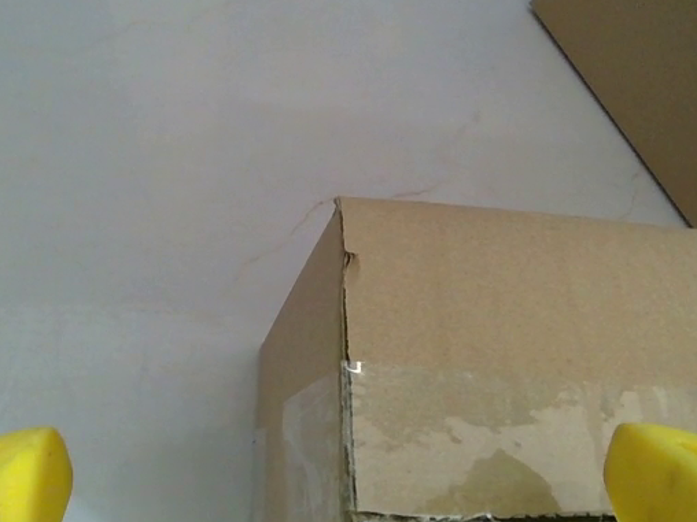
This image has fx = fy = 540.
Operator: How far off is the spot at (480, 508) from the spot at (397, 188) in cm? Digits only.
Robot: 22.9
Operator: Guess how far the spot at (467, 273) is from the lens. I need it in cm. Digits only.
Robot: 12.3
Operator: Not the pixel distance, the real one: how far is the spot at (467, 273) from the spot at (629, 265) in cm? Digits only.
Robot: 4.3
